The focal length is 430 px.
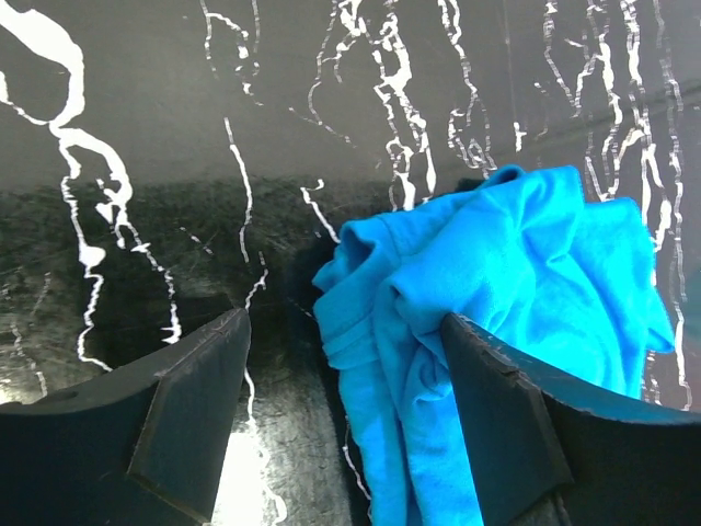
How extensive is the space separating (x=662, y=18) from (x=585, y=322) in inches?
10.52

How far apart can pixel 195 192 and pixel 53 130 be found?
46mm

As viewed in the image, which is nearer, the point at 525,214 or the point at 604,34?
the point at 525,214

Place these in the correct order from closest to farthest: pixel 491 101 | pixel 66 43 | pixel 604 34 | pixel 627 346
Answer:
pixel 66 43 → pixel 627 346 → pixel 491 101 → pixel 604 34

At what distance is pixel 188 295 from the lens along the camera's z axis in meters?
0.154

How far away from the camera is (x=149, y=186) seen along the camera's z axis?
14.7 cm

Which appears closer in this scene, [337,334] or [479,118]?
[337,334]

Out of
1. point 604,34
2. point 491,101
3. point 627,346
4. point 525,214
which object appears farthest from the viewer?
point 604,34

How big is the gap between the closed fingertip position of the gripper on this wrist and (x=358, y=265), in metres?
0.025

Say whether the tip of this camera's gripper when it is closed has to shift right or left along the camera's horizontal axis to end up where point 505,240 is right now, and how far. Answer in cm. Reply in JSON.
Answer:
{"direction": "right", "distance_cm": 6.0}

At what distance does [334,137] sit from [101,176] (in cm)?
9.0

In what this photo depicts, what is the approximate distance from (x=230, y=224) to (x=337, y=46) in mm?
91

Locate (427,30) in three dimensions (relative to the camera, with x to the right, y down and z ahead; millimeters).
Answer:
(37, -115, 206)

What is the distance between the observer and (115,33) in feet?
0.468

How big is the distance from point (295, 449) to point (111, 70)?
6.09 inches

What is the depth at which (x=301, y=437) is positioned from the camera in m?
0.174

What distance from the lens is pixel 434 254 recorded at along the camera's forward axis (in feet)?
0.490

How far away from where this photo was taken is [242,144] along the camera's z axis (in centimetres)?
16.3

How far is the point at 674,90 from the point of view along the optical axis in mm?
317

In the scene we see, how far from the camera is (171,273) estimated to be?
0.495ft

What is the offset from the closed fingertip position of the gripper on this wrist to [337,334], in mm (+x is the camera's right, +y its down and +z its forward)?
(-3, 6, 8)

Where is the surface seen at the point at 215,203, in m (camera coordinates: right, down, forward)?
(-0.051, -0.024, 0.158)

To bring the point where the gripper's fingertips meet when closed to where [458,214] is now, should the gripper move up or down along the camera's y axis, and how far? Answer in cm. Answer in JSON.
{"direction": "up", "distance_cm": 4.0}

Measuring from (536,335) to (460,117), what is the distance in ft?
0.371

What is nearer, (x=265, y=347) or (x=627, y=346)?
(x=265, y=347)

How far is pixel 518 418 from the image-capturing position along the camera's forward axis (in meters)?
0.085

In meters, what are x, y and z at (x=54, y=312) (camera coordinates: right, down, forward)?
(-0.094, 0.015, 0.134)
